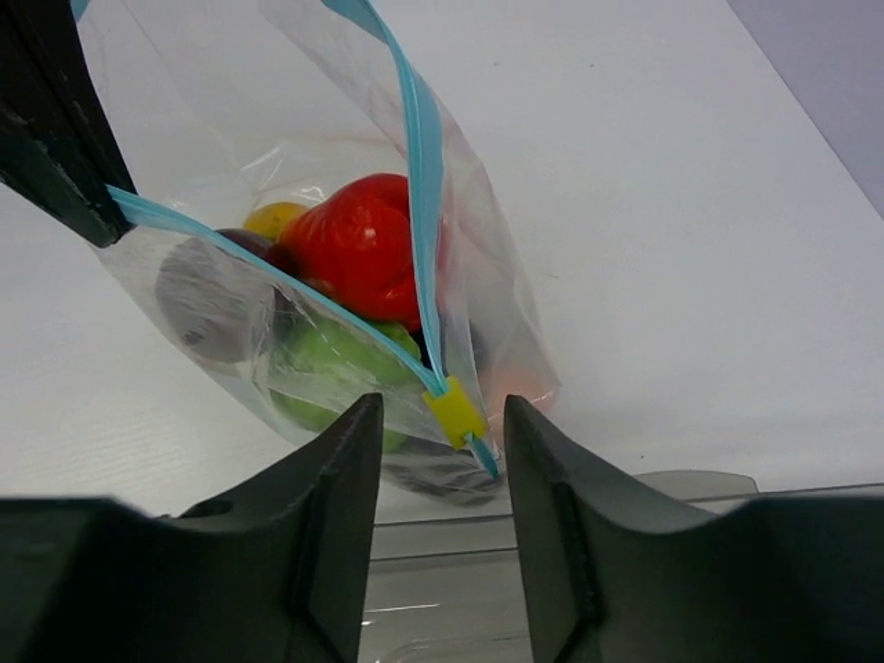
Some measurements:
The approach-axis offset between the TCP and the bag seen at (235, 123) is 33.0cm.
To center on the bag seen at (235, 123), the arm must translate left.
